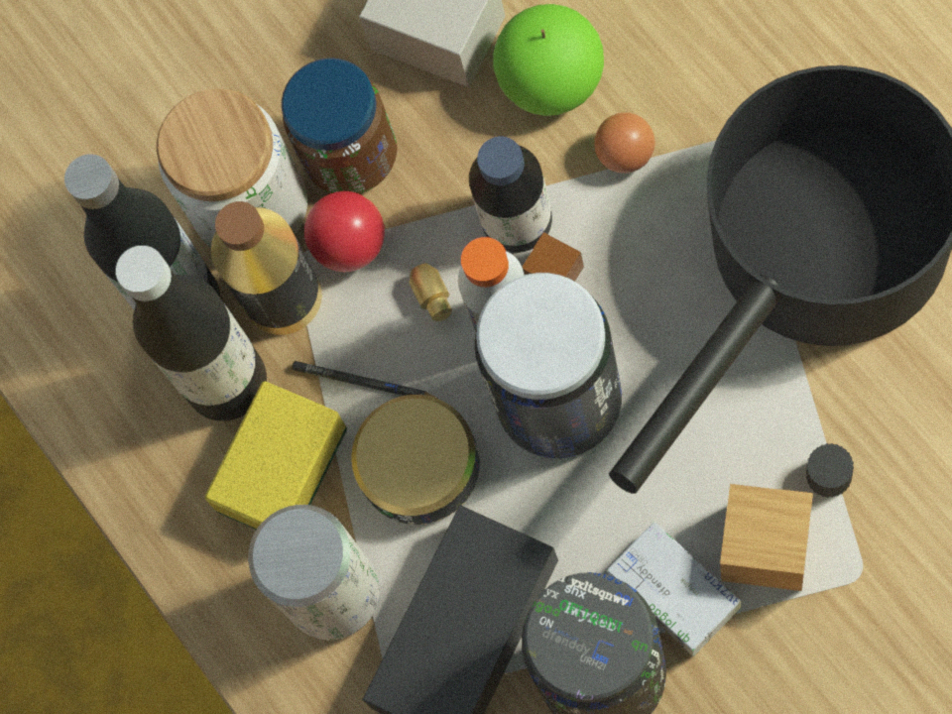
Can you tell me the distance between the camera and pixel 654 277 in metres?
1.551

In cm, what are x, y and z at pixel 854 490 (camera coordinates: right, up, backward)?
(25.5, -9.0, -148.9)

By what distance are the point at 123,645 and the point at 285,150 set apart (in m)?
1.037

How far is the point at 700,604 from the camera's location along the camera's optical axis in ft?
4.768

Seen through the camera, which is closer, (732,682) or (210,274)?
(732,682)

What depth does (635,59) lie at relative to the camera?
1606 mm

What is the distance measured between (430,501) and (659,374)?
0.606ft

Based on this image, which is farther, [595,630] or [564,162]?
[564,162]

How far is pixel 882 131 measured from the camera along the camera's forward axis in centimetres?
154.8

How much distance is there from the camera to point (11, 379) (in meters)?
1.587

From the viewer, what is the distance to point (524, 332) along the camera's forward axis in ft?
4.571

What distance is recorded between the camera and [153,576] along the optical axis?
5.017ft

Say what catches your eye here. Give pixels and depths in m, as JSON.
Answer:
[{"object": "box", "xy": [462, 620], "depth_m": 1.450}, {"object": "can", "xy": [416, 459], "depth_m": 1.494}]

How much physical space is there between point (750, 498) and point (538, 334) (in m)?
0.181

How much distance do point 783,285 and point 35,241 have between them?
0.544 m

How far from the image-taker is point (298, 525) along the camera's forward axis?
1399 mm

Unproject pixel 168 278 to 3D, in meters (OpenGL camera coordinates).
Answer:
(-0.189, 0.048, -1.357)
